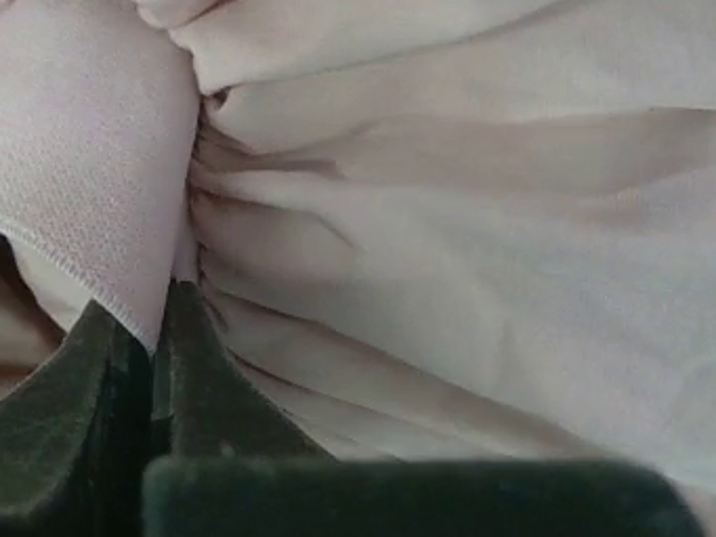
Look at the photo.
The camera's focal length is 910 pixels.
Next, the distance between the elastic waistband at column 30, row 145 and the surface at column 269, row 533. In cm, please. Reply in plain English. About 10.1 cm, straight-line.
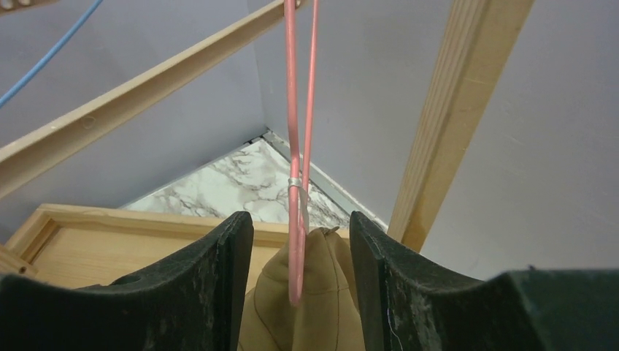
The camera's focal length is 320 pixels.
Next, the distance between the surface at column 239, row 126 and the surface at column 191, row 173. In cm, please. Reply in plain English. About 14.4 cm, straight-line.
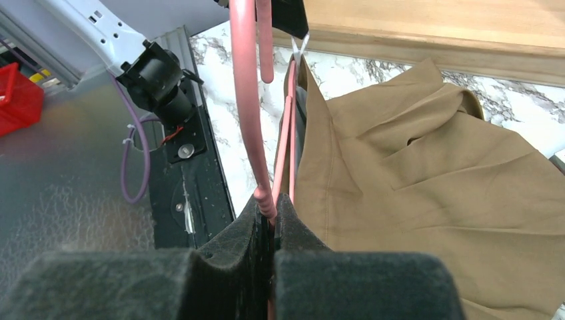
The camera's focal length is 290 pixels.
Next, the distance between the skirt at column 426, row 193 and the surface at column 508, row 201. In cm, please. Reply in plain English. About 8.2 cm, straight-line.
